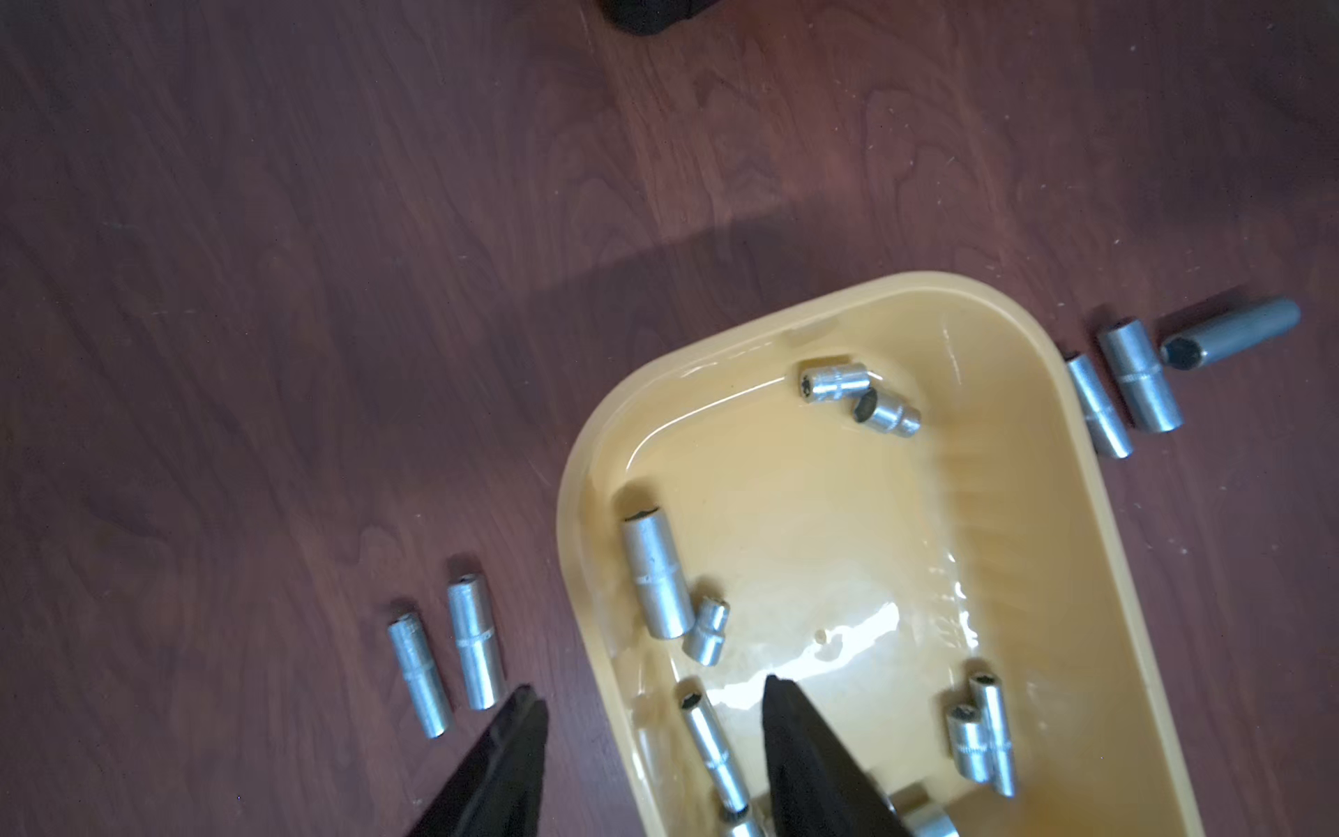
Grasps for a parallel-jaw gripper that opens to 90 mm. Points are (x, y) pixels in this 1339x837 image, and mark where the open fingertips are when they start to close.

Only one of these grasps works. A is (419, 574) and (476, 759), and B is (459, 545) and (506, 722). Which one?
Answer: B

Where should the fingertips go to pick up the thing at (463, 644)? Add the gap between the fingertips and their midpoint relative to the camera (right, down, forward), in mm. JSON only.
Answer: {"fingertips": [[453, 542], [505, 727]], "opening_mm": 77, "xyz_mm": [-77, 83, 198]}

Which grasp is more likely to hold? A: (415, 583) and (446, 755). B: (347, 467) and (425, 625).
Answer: A

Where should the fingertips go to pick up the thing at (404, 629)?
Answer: [[393, 570], [458, 768]]

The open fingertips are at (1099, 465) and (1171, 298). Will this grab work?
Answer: No

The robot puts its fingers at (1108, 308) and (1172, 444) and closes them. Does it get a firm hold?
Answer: Yes

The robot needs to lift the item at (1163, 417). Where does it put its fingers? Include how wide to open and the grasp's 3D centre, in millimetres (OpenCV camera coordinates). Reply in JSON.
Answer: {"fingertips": [[1103, 306], [1177, 446]], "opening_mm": 70, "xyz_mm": [218, -20, 213]}

